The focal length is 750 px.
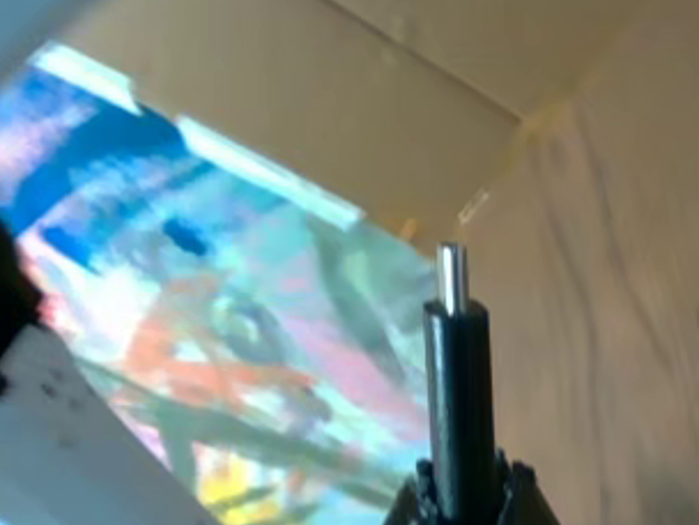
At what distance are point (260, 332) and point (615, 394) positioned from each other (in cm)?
64.0

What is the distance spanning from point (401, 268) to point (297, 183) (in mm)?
174

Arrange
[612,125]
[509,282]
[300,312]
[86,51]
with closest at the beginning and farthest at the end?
1. [612,125]
2. [509,282]
3. [86,51]
4. [300,312]

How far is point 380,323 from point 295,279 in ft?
0.421

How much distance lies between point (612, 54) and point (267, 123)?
0.385 metres

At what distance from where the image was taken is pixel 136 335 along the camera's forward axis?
1052mm

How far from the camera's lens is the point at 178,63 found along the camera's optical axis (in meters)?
0.830

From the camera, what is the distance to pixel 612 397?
1.532 feet

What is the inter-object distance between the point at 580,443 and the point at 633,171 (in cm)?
22.6

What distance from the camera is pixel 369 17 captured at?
0.789 m

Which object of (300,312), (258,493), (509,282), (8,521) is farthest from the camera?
(258,493)

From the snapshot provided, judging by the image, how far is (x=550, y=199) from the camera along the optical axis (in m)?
0.694

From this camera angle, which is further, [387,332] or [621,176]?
[387,332]

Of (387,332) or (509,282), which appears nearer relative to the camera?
(509,282)

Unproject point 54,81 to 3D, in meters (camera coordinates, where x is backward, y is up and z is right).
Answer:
(-0.876, 0.201, -0.325)

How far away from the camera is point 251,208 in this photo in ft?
3.094

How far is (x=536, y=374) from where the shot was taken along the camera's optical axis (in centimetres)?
57.1

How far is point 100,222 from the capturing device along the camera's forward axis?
967 mm

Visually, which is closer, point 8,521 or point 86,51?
point 8,521

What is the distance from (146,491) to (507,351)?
353 mm

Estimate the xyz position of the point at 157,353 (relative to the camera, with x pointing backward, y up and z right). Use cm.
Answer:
(-106.6, -12.5, -25.9)

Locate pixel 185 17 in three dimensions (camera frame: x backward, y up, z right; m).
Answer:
(-0.803, 0.255, -0.168)

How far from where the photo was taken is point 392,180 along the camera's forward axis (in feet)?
2.937
